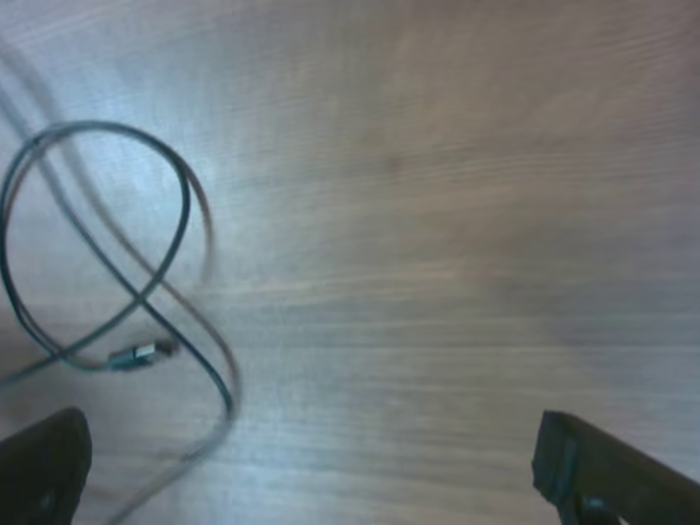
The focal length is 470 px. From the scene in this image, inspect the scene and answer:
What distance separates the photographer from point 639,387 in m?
0.179

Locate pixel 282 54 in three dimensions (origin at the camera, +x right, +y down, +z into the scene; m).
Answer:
(-0.026, -0.080, 0.181)

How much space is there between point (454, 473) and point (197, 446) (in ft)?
0.414

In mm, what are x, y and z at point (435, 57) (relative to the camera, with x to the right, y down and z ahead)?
(30, -73, 169)

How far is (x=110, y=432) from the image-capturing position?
249 mm

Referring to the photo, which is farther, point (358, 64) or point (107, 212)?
point (107, 212)

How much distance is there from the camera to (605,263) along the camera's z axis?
172 millimetres

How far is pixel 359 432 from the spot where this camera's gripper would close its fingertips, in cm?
12.4

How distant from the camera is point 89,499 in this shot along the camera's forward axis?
265 millimetres

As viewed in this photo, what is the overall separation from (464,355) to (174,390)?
0.141 m

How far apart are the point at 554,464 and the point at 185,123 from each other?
0.590 ft

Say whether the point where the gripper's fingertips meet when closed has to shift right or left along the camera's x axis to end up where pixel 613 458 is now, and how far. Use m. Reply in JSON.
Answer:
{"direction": "right", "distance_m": 0.048}

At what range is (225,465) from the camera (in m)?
0.234

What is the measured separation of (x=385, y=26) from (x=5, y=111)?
186 millimetres

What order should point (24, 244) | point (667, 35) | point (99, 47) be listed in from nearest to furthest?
point (667, 35), point (99, 47), point (24, 244)

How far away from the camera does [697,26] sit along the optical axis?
0.150 meters

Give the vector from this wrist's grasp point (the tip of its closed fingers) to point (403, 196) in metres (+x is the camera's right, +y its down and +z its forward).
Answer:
(0.026, -0.060, 0.088)

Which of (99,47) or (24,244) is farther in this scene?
(24,244)

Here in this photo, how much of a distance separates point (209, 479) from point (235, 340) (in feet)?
0.268

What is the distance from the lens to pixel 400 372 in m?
0.200

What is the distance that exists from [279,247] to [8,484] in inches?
5.52

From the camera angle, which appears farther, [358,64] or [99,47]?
[99,47]

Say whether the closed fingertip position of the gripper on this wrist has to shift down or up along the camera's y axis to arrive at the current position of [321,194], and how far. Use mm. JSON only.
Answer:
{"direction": "up", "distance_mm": 62}

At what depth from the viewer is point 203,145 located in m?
0.197

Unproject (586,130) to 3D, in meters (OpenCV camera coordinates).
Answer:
(0.080, -0.045, 0.164)

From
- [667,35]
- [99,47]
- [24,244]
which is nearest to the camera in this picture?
[667,35]

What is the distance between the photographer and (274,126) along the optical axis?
18.8 cm
